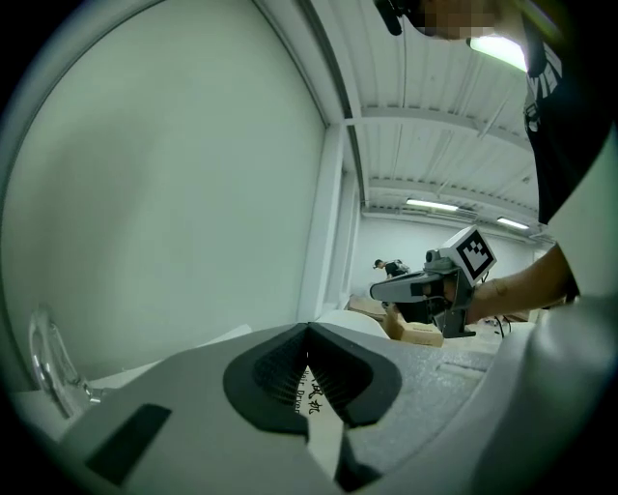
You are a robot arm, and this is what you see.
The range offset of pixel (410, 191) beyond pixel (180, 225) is 90 inches.
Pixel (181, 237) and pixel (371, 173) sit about 126 inches from each other.
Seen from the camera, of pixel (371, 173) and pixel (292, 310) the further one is pixel (371, 173).
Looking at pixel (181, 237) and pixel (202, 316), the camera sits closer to pixel (181, 237).
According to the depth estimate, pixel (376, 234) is 161 inches from the camera.
